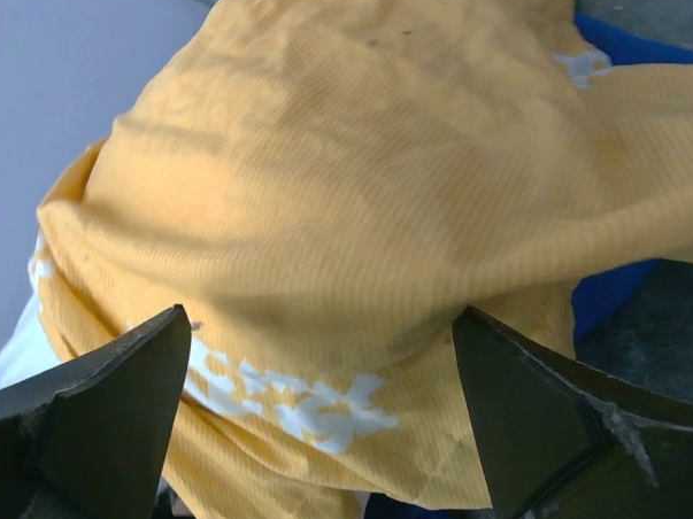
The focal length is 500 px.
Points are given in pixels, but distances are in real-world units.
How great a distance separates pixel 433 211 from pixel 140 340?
84mm

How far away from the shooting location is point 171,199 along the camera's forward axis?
196 mm

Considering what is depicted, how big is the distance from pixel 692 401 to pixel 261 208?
194 millimetres

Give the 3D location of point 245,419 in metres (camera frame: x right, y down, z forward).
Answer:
(-0.035, 0.056, 0.172)

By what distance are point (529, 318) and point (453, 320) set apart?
2.2 centimetres

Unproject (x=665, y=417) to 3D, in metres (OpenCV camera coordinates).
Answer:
(0.044, 0.022, 0.070)

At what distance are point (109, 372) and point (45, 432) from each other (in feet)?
0.070

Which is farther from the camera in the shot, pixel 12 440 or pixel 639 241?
pixel 639 241

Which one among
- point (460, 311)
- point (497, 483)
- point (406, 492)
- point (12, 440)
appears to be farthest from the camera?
point (406, 492)

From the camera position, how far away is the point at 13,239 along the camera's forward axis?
716 mm

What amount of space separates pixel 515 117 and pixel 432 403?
95mm

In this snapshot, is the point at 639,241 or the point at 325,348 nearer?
the point at 639,241

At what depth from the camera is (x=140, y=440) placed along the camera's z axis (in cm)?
10.8

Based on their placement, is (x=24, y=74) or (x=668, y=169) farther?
(x=24, y=74)

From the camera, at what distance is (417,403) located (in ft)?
0.509

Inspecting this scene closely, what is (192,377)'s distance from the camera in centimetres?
18.1

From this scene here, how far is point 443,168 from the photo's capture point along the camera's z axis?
0.151 meters

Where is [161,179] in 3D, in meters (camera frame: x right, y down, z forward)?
(-0.077, -0.033, 0.203)

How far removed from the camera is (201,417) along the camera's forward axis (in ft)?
0.610

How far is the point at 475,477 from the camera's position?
6.33 inches

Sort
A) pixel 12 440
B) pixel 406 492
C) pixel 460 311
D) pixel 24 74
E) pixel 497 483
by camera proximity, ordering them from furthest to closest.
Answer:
pixel 24 74 → pixel 406 492 → pixel 460 311 → pixel 497 483 → pixel 12 440

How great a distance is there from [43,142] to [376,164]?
29.79 inches

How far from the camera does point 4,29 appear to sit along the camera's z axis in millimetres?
694
